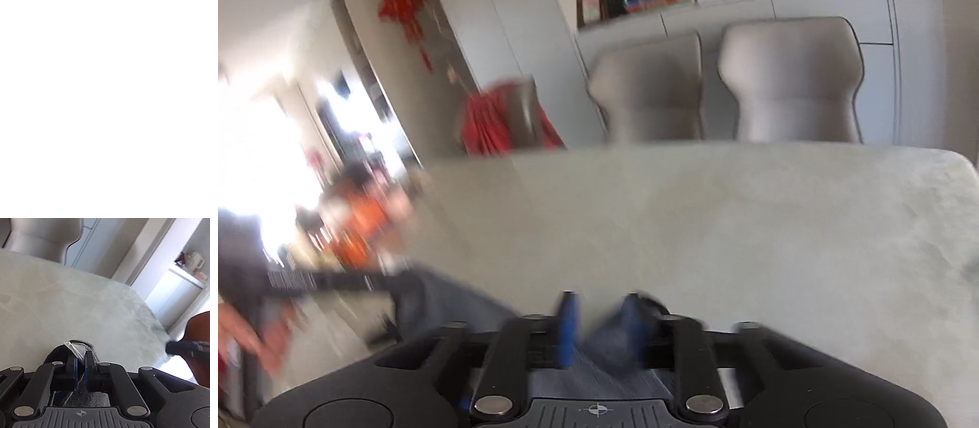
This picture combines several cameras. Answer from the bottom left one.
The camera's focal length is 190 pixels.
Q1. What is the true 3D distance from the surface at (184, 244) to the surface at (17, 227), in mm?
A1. 1178 mm

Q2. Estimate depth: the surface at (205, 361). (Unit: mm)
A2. 211 mm

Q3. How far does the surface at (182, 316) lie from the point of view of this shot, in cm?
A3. 220.5 cm

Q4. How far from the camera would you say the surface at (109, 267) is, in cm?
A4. 154.1 cm

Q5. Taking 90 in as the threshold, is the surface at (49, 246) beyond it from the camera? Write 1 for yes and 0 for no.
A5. 0

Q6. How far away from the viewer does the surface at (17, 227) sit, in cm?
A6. 88.5 cm

